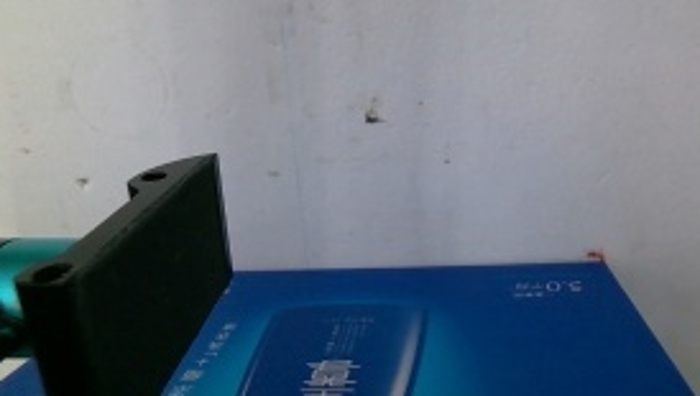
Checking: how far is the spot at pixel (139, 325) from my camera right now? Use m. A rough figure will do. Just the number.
0.08
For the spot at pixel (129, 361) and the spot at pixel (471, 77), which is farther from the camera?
spot at pixel (471, 77)
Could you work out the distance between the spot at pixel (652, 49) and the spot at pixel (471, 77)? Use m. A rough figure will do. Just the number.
0.09
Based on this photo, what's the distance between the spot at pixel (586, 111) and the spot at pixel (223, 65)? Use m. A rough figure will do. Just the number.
0.18
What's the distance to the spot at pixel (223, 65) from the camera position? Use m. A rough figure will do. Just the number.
0.28
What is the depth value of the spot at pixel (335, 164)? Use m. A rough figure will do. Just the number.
0.28
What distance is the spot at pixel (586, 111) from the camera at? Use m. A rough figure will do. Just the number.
0.25
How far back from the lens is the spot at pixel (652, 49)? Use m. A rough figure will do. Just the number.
0.24
